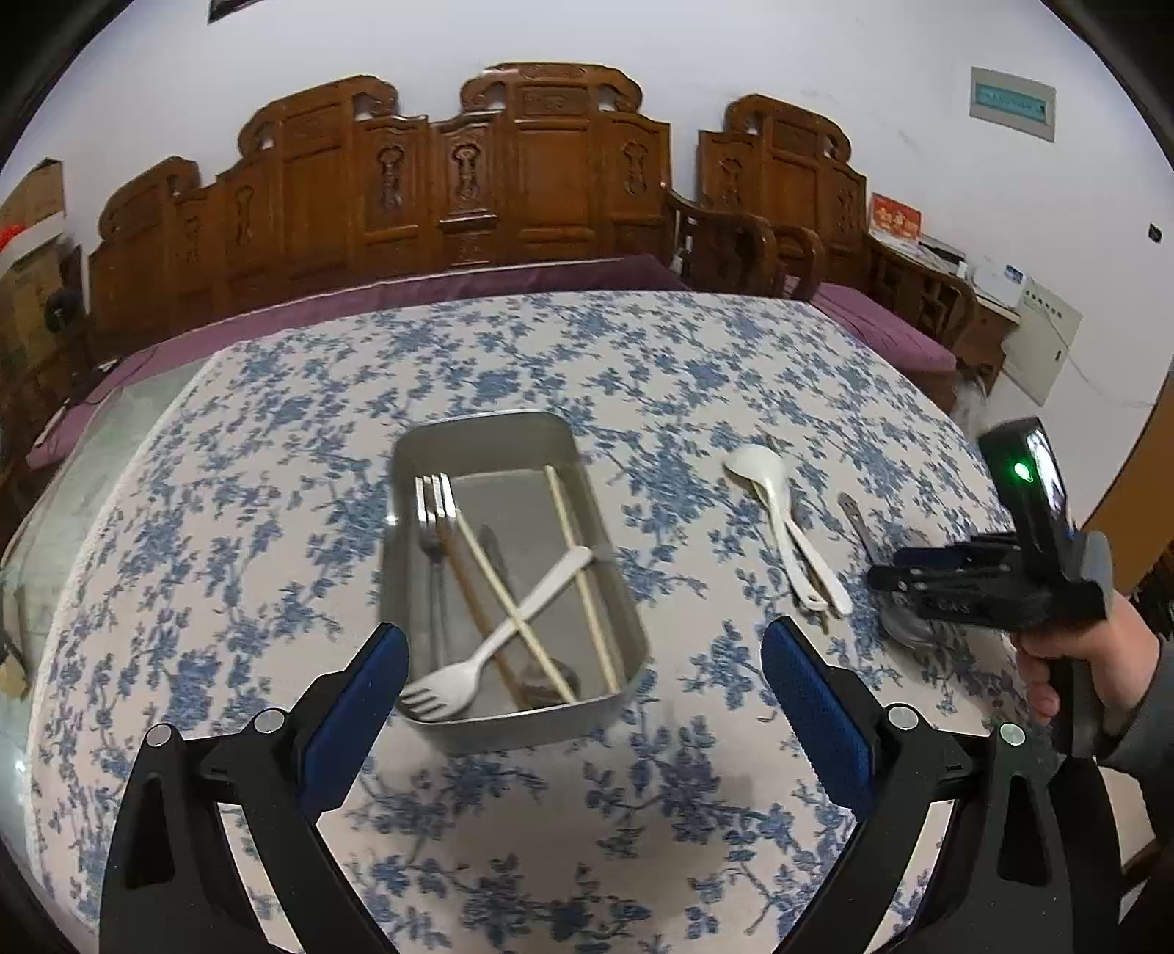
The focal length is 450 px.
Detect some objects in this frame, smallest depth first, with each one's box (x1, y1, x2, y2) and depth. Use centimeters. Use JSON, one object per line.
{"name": "white plastic fork", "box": [399, 546, 594, 721], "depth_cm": 20.3}
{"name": "metal spoon", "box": [478, 525, 581, 709], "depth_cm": 22.5}
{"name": "wooden chopstick", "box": [437, 520, 529, 710], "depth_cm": 28.0}
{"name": "metal fork", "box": [415, 475, 454, 670], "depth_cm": 30.2}
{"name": "gray plastic tray", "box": [381, 410, 648, 754], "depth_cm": 33.7}
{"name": "white spoon", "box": [724, 445, 828, 612], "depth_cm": 34.2}
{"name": "carved wooden armchair", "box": [698, 95, 978, 348], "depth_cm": 108.2}

